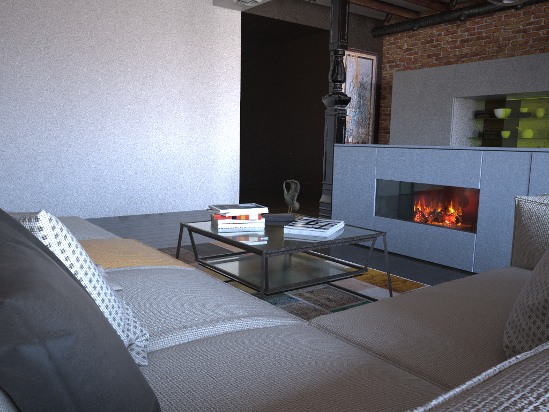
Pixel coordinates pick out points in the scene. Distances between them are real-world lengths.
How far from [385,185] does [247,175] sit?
202 inches

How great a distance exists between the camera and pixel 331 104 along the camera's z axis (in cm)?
436

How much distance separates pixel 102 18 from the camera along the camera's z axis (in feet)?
16.0

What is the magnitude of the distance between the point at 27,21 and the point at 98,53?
2.22ft

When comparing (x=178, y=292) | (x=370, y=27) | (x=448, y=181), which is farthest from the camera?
(x=370, y=27)

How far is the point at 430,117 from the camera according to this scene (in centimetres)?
598

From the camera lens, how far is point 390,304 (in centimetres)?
140

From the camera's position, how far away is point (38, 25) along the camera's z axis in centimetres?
453

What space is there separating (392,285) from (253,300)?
163cm

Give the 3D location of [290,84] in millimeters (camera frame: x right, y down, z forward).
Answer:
(258, -1965, 7505)

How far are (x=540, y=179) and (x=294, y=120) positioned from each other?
502 cm

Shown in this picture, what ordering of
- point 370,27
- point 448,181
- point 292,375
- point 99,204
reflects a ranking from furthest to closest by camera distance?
point 370,27
point 99,204
point 448,181
point 292,375

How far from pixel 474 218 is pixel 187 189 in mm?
3481

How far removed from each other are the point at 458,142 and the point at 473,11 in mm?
1640

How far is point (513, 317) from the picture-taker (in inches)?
39.7

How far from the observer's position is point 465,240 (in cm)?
319

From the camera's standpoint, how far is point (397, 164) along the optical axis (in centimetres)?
360

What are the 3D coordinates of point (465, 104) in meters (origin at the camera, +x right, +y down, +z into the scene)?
(2.35, -1.29, 5.87)

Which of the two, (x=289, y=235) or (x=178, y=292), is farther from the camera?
(x=289, y=235)

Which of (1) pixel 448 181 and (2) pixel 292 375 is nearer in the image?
(2) pixel 292 375

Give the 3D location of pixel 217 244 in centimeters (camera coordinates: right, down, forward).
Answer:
(-46, 29, 385)

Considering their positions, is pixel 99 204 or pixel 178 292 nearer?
pixel 178 292

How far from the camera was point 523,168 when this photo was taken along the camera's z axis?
9.37 feet
